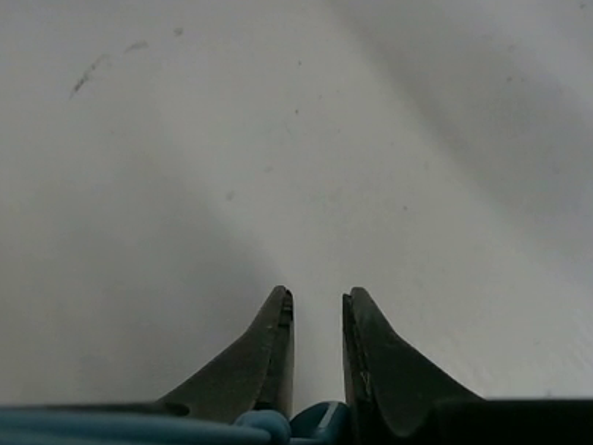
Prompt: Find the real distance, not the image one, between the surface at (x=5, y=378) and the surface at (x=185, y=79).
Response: 6.1 in

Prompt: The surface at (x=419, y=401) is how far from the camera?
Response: 3.1 in

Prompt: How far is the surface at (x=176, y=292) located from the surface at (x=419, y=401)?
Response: 7.3 in

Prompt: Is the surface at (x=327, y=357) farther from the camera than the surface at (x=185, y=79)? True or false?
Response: false

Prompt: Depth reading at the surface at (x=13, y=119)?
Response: 11.2 in

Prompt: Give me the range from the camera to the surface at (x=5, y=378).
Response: 9.7 in

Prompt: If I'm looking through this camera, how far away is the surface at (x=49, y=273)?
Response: 10.2 in

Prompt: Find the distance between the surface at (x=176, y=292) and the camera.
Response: 9.9 in

